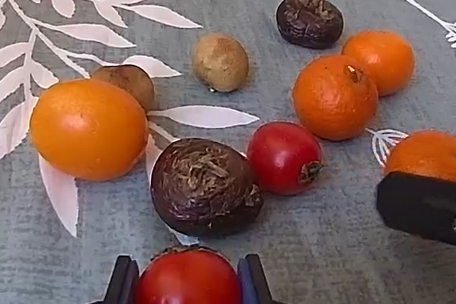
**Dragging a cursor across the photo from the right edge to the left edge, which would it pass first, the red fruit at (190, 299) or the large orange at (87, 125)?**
the red fruit

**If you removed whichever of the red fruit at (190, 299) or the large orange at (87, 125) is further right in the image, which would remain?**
the large orange

